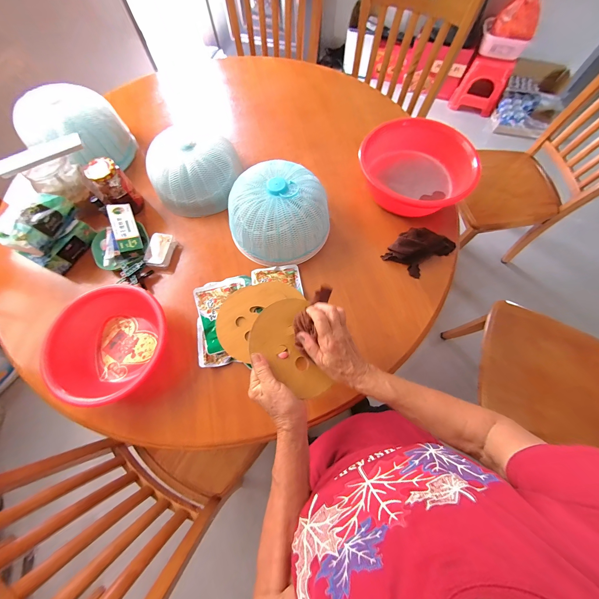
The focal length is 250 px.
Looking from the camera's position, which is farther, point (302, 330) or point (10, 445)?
point (10, 445)

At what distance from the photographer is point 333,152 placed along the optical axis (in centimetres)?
72.1

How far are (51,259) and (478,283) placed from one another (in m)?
1.849

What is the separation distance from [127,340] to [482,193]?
142.0 centimetres

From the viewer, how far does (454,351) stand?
1.236 meters

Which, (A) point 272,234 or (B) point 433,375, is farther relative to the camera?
(B) point 433,375

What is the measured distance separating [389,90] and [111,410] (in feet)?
4.841

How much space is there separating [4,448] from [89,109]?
5.098 feet

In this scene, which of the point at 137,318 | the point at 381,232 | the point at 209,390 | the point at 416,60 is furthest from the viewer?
the point at 416,60

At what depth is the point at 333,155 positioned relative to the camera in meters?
0.718

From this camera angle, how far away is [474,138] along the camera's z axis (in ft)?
5.845

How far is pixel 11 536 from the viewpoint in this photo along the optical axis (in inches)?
37.91

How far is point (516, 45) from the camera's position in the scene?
1.381 m

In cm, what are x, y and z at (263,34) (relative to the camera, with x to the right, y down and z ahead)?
(-15.7, -117.3, 111.4)

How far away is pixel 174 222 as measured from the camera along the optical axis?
2.180ft

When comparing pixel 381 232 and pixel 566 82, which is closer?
pixel 381 232

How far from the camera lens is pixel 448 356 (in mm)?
1245

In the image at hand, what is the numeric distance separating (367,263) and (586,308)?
1.333 m

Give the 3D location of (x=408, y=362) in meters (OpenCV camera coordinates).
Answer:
(0.556, 0.322, 1.279)

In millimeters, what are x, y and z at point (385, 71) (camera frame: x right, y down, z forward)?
(362, -954, 1055)

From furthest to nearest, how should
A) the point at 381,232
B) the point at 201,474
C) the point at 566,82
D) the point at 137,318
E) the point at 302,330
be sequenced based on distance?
the point at 566,82, the point at 201,474, the point at 381,232, the point at 137,318, the point at 302,330

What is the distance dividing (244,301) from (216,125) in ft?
1.813

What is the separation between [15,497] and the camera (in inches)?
44.25
